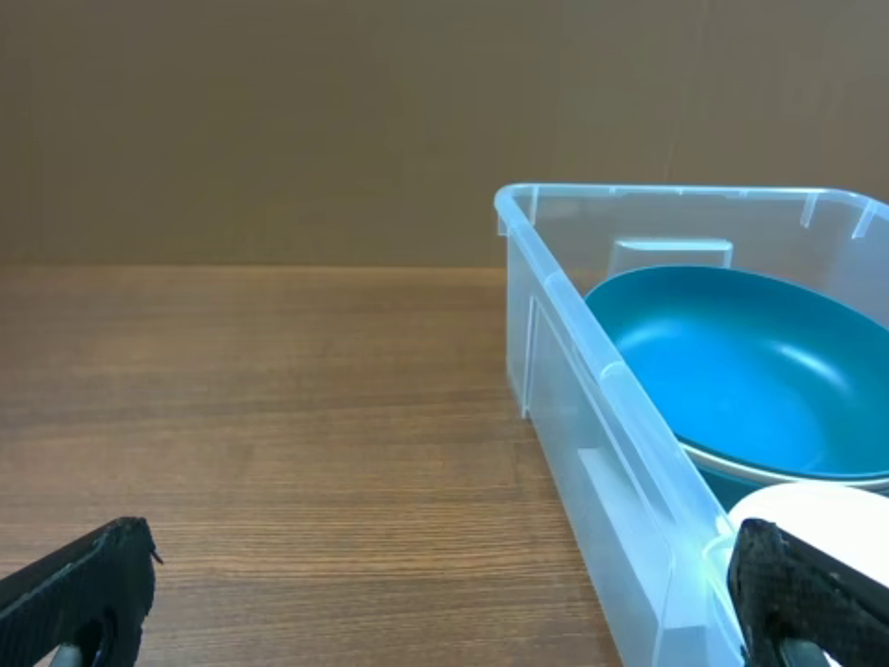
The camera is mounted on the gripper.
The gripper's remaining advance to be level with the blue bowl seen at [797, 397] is 10.3 in.
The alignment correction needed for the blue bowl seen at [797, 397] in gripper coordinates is 9.0 in right and 5.3 in down.
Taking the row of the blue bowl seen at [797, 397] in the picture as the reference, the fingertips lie below it.
